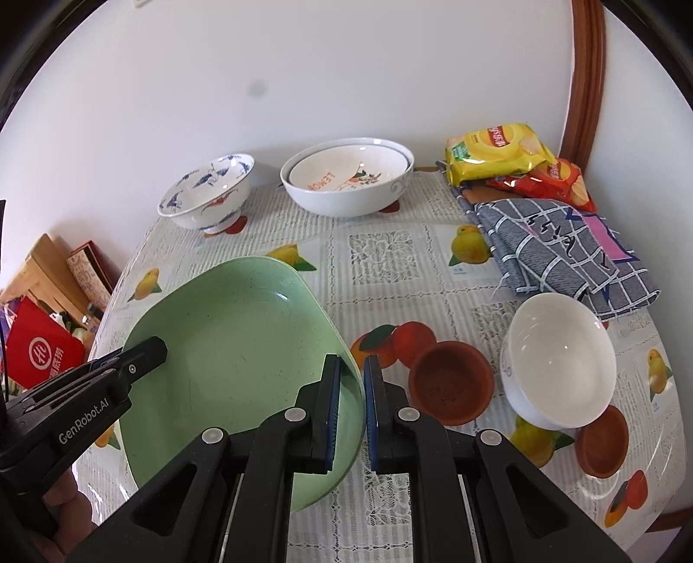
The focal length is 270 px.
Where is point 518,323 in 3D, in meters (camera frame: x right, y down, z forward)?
(0.135, 0.022, 0.187)

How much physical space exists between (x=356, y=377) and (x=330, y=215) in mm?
277

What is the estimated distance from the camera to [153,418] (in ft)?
0.388

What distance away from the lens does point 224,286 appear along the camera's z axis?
0.491 feet

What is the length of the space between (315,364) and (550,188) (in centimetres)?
43.9

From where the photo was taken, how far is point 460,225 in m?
0.336

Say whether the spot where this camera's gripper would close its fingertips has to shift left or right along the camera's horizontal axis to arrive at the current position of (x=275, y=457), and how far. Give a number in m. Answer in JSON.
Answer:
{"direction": "left", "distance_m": 0.021}

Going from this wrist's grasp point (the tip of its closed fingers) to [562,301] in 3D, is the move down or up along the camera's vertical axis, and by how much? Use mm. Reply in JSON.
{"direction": "up", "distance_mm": 31}

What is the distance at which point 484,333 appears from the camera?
24.4 centimetres

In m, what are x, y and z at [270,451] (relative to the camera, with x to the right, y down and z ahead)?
(-0.021, 0.041, 0.059)

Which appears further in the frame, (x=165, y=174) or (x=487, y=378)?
(x=165, y=174)

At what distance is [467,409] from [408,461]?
0.151 metres

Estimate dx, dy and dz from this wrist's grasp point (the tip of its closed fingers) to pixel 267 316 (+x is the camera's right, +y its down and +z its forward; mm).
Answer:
(-50, -25, 21)

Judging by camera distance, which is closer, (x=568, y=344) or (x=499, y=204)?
(x=568, y=344)

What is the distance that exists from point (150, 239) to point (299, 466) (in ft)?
1.838

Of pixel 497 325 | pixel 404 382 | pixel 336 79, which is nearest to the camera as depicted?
pixel 404 382

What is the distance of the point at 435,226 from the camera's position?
0.339 meters

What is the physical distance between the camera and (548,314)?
197 millimetres

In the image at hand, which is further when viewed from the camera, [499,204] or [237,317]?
[499,204]

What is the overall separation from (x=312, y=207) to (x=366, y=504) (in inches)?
13.18

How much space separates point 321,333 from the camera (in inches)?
5.31

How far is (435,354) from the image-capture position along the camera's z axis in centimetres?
21.2

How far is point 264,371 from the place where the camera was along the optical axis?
5.41 inches

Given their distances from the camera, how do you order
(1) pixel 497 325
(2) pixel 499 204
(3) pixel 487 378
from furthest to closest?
(2) pixel 499 204 > (1) pixel 497 325 > (3) pixel 487 378

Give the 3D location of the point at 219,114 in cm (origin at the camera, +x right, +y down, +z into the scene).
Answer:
(-24.1, -33.1, 35.9)

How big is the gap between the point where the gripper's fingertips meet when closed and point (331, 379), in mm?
34

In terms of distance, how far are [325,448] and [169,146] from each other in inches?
23.19
